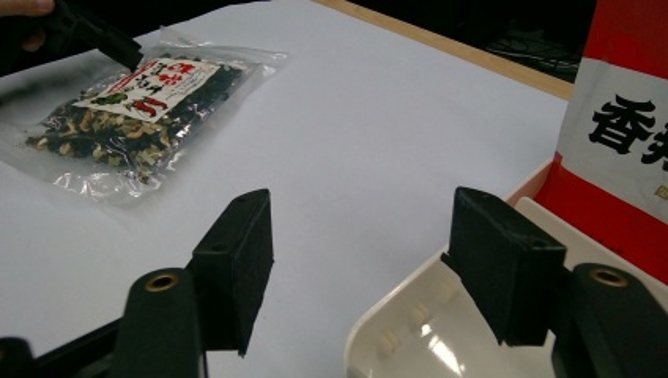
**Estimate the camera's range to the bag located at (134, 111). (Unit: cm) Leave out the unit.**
33.0

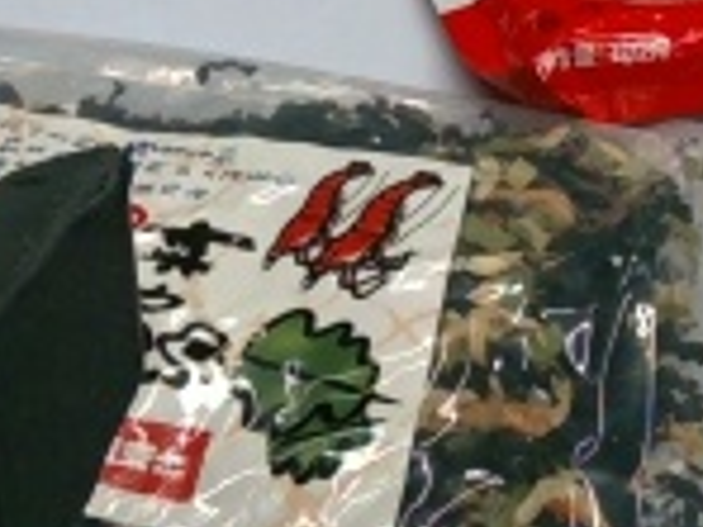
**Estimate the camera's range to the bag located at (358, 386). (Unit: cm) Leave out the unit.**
18.3

